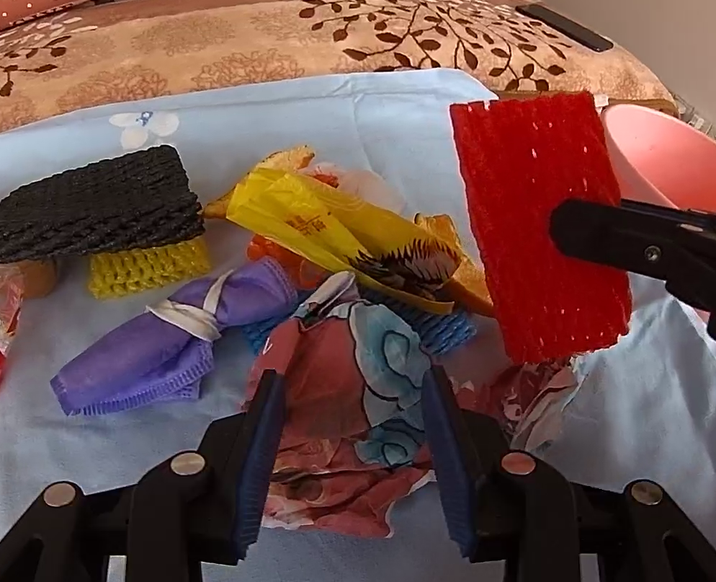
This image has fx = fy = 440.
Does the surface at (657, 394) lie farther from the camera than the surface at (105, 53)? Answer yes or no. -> no
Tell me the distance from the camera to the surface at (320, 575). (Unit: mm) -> approx. 122 millimetres
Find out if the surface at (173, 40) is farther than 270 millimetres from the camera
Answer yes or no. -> yes
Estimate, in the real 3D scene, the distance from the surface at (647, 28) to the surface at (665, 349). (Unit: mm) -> approx. 1499 millimetres
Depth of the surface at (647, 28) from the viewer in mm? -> approx. 1064 millimetres
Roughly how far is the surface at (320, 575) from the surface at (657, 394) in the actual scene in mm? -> approx. 171 millimetres
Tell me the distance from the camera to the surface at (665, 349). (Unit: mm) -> approx. 192 millimetres
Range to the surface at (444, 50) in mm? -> approx. 407 millimetres
